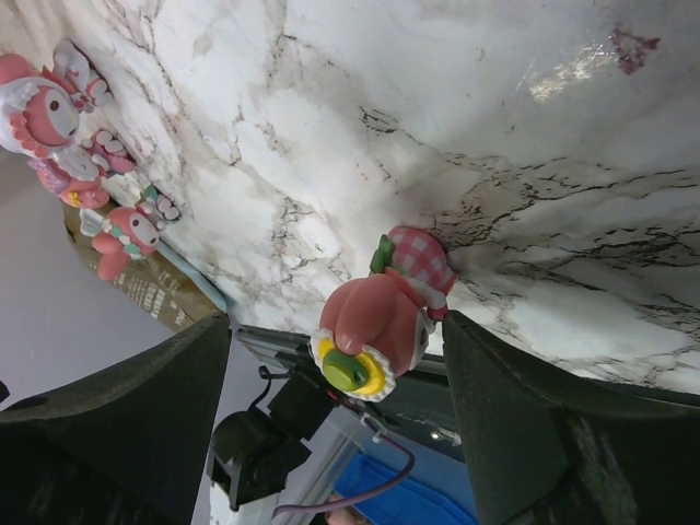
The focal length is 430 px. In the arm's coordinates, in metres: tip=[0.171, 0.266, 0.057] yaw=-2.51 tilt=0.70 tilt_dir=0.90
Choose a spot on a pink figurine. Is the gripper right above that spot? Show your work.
Pink figurine: at (377, 319)
Spot straight below the gripper: (378, 272)
Error right in the image: about 0.014 m
Error up in the image: about 0.014 m, ignoring height (the point only appears below the landing spot because of the viewpoint)
Image right, in the arm's axes = (cos(yaw), sin(yaw)) = (cos(-2.51), sin(-2.51)) = (-0.807, -0.590)
Image up, in the arm's axes = (-sin(yaw), cos(yaw)) = (0.590, -0.807)
Move = error right * image right + error up * image up = 0.014 * (-0.807, -0.590) + 0.014 * (0.590, -0.807) = (-0.003, -0.020) m
Target = tip + move = (0.171, 0.266) + (-0.003, -0.020) = (0.168, 0.246) m
Distance to move = sqrt((-0.003)^2 + (-0.020)^2) = 0.02022 m
Lined up (within 0.02 m)? 0.02022 >= 0.02, so no
